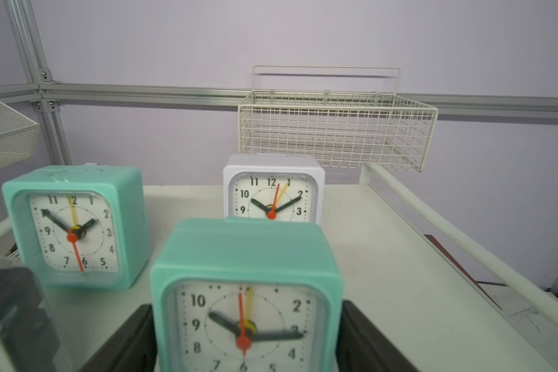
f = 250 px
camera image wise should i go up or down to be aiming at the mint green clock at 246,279 Up
